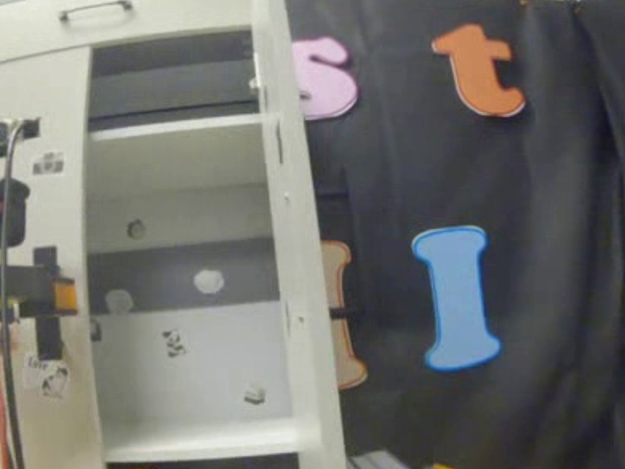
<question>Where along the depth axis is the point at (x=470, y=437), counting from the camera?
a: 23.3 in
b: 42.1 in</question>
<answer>a: 23.3 in</answer>
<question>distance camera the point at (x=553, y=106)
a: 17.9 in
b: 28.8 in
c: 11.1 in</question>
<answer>b: 28.8 in</answer>
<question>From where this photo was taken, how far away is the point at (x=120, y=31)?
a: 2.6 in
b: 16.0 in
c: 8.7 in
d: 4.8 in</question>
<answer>b: 16.0 in</answer>
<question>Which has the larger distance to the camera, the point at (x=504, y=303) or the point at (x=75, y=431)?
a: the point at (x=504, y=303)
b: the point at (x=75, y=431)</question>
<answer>a: the point at (x=504, y=303)</answer>
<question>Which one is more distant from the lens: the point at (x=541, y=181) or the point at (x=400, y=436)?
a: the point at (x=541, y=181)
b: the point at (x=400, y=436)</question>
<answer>a: the point at (x=541, y=181)</answer>
